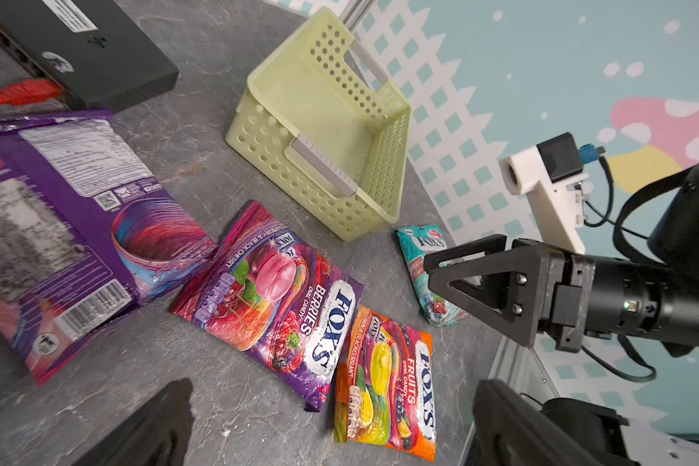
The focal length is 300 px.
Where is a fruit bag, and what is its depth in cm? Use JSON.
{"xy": [271, 298], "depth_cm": 26.8}
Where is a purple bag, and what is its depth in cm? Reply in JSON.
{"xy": [40, 212], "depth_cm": 18.4}
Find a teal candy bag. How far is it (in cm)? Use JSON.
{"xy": [420, 239], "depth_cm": 48.3}
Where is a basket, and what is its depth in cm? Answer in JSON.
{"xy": [318, 129], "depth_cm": 45.4}
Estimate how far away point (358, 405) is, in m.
0.284
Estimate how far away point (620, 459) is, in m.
0.308
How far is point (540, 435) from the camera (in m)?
0.069
